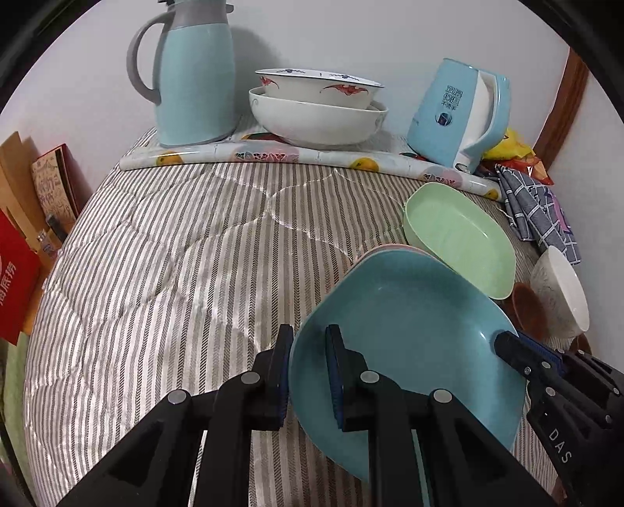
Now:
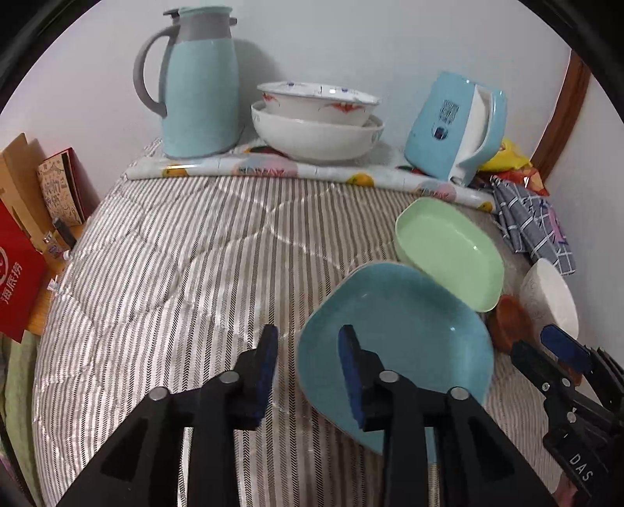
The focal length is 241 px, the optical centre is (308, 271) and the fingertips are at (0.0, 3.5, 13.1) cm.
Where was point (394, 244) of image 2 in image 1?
[403, 229]
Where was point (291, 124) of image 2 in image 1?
[291, 105]
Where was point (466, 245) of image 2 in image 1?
[475, 232]
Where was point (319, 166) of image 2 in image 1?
[321, 150]
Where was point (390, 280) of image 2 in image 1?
[403, 268]
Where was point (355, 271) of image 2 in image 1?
[365, 258]
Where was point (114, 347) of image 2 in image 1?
[103, 345]
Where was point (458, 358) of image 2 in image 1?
[476, 352]
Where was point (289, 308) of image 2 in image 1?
[294, 298]
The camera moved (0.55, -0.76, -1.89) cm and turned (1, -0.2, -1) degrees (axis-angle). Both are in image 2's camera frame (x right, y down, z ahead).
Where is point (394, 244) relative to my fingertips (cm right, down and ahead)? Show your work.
In image 1: (403, 229)
Lens distortion: too large to triangulate
Depth by eye ~ 24.9 cm
Right of the camera ~ 9.3 cm
Down from the camera ~ -2.9 cm
From the fingertips = (right, down, depth) - fingertips = (9.3, -2.9, 24.9) - (0.0, 3.5, 13.1) = (9.3, -6.4, 11.8) cm
Between the fingers? no
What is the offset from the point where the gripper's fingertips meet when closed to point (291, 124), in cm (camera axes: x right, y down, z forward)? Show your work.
In image 1: (291, 105)
Lens distortion: too large to triangulate
Depth by eye ~ 23.8 cm
Right of the camera ~ -1.9 cm
Down from the camera ~ -16.8 cm
From the fingertips = (right, down, depth) - fingertips = (-1.9, -16.8, 23.8) - (0.0, 3.5, 13.1) = (-1.9, -20.3, 10.7) cm
Between the fingers? no
